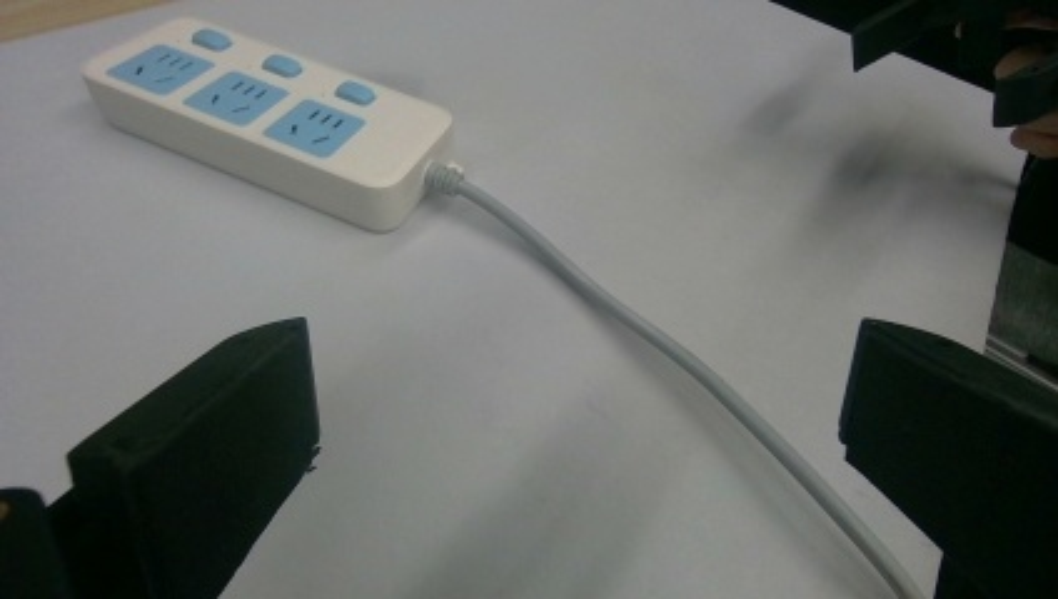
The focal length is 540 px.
Q1. Measure the power strip for me, longest side. Measure in cm. Answer in a sentence.
A1. The length of the power strip is about 16.6 cm.

Q2. Quick one: depth of the power strip (cm)? Answer in a sentence.
A2. The camera is separated from the power strip by 24.9 cm.

